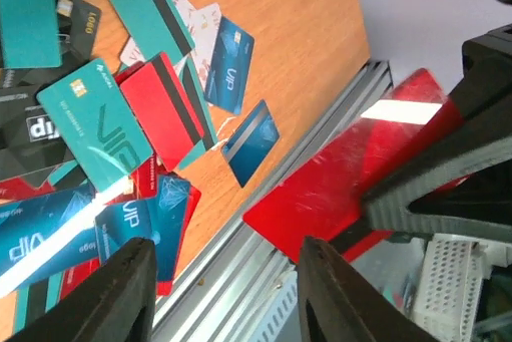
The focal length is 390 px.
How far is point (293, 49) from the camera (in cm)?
47.0
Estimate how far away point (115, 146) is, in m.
0.29
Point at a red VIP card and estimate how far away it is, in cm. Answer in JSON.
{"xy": [154, 94], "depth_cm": 31.4}
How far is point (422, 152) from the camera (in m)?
0.14
